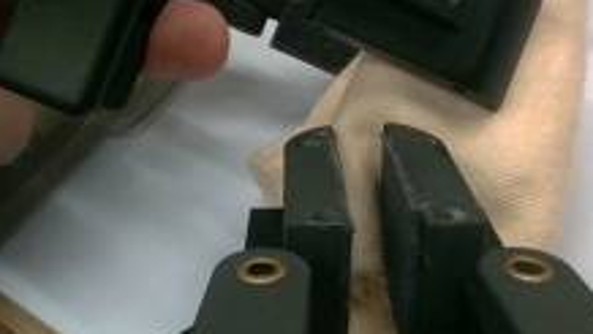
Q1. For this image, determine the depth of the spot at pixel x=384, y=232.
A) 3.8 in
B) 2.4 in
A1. A

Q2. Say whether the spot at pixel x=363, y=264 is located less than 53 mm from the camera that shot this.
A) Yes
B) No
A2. B

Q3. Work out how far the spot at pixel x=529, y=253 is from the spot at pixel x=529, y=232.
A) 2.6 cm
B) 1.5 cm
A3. A

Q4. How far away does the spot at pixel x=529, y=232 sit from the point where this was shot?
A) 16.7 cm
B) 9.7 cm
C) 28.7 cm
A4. B

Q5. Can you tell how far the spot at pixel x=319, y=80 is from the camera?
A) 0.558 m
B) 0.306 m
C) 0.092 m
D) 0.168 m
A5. D

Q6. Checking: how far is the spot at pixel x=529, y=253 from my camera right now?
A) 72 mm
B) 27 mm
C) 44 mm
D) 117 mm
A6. A

